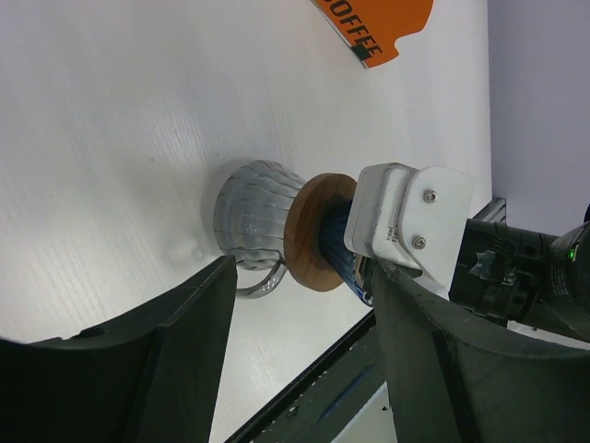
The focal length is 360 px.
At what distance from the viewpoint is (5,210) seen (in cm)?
24.1

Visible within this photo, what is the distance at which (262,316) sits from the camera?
1.335ft

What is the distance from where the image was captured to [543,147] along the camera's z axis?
70.6cm

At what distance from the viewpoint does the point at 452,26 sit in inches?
22.09

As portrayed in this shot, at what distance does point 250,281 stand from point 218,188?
0.108m

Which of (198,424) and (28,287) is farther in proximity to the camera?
(28,287)

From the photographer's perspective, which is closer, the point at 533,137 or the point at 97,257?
the point at 97,257

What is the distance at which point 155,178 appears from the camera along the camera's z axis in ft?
0.994

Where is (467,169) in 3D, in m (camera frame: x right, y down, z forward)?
(0.319, -0.100, 0.679)

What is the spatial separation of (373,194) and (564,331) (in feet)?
0.457

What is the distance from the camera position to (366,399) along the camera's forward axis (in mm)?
569

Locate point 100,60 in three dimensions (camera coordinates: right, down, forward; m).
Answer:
(-0.146, -0.119, 0.262)

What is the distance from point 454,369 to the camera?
0.217 feet

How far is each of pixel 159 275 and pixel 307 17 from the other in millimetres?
301

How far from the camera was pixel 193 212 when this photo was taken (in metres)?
0.331

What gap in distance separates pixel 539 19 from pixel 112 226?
29.43 inches

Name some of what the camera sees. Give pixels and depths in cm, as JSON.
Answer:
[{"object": "dripper", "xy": [336, 245], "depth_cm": 26.4}]

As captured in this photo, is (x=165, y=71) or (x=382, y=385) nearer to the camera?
(x=165, y=71)
